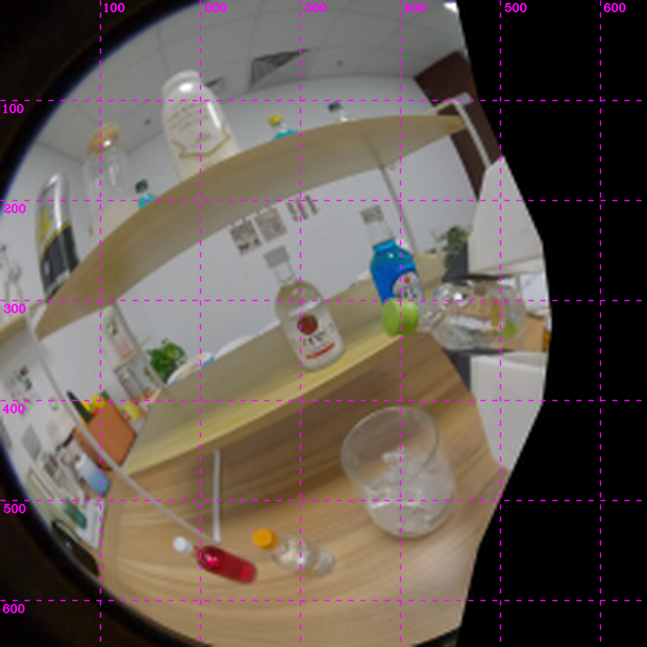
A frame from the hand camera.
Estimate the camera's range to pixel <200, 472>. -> The depth of pixel <200, 472> is 13.8 inches.
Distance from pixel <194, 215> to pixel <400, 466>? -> A straight line from pixel <400, 466> to pixel <194, 215> would be 10.7 inches long.
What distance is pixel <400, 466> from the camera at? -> In camera coordinates, pixel <400, 466> has a depth of 7.1 inches.
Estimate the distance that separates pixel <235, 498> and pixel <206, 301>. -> Straight-line distance, pixel <235, 498> to pixel <206, 301>: 70.0 inches.
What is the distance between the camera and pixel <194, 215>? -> The distance between the lens and pixel <194, 215> is 7.0 inches.
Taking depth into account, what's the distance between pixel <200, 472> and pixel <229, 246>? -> The actual distance between pixel <200, 472> and pixel <229, 246> is close to 68.3 inches.
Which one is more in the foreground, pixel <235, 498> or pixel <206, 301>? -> The nearer to the camera, of pixel <235, 498> and pixel <206, 301>, is pixel <235, 498>.
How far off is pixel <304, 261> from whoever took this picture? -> From the lens, pixel <304, 261> is about 77.4 inches away.
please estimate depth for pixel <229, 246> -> Pixel <229, 246> sits 69.8 inches from the camera.
